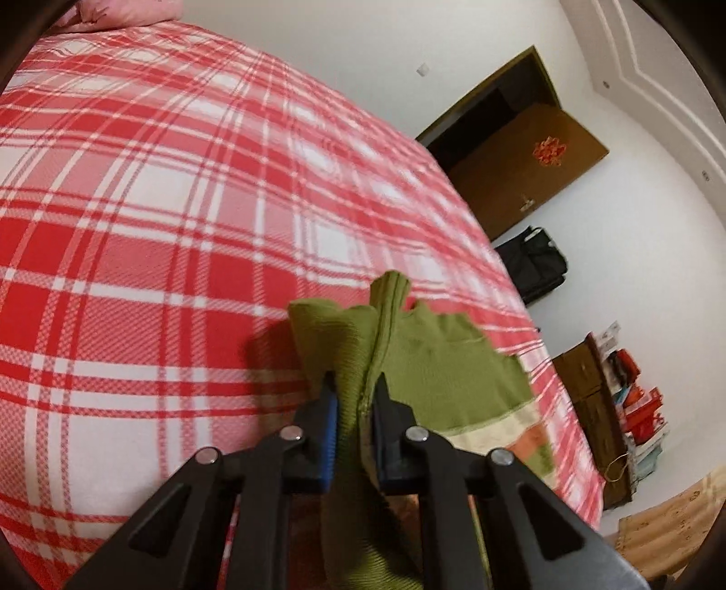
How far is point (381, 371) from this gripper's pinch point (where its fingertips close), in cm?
2.2

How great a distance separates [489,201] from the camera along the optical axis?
7.489ft

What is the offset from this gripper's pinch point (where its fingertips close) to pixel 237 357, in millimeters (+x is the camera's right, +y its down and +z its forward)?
(-61, -9, 5)

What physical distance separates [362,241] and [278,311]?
6.16 inches

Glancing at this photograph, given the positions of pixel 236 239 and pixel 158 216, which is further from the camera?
pixel 236 239

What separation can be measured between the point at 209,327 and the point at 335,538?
117 mm

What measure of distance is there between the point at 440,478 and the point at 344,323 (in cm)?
7.9

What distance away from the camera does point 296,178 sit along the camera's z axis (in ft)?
0.875

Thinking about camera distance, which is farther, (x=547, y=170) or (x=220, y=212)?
(x=547, y=170)

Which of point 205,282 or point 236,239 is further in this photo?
point 236,239

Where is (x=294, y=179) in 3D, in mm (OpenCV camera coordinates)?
(-62, -136, 262)

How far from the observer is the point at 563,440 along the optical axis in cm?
44.9

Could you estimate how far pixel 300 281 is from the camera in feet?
0.655

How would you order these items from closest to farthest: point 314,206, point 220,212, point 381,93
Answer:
point 220,212 < point 314,206 < point 381,93

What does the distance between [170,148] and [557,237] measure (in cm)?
257.3

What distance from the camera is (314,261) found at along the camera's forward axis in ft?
0.727

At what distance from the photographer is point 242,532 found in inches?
1.61

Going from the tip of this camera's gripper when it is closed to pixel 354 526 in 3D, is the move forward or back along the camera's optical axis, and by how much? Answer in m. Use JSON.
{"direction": "back", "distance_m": 0.051}

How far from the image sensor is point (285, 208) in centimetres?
22.7

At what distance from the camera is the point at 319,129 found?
1.326 ft

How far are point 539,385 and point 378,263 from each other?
1.660ft

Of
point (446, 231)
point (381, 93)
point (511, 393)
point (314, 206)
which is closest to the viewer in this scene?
point (314, 206)

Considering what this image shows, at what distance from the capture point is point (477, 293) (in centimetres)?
45.2

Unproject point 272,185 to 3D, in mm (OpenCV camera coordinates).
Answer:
(-75, -113, 229)

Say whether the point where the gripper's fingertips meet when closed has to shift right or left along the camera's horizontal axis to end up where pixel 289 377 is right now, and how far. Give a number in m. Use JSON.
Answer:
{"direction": "left", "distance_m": 0.037}

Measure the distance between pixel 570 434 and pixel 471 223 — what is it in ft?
2.364

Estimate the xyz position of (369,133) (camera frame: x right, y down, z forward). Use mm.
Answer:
(41, -474, 641)
